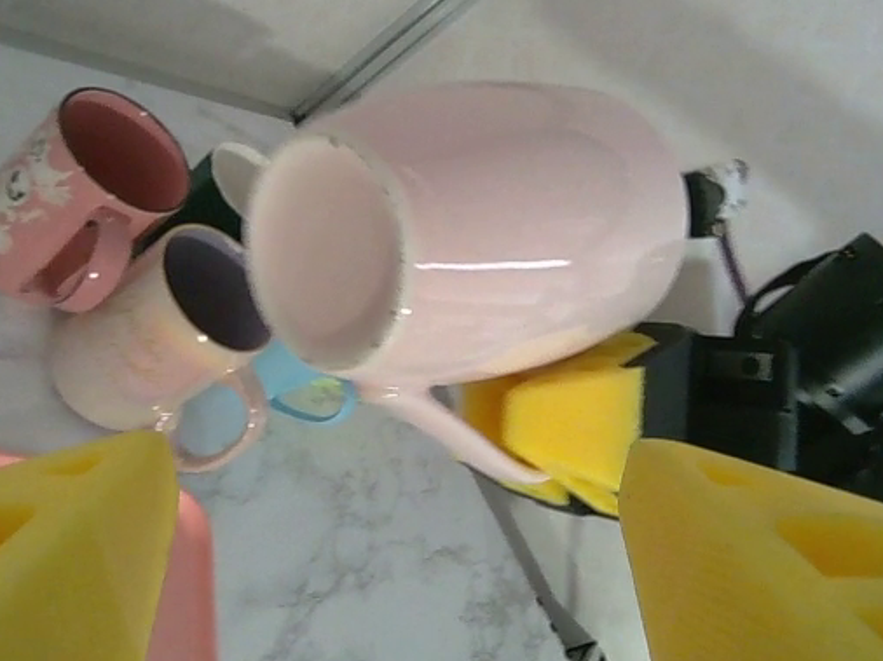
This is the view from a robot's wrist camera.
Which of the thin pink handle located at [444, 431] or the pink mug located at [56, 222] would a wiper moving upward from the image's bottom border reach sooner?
the thin pink handle
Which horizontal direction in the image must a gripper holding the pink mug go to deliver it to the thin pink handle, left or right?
right
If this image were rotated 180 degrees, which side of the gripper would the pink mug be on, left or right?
right
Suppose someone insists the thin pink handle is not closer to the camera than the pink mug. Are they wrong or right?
wrong
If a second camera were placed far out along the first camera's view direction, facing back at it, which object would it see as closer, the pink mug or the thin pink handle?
the pink mug
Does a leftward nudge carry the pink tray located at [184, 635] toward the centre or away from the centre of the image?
away from the centre
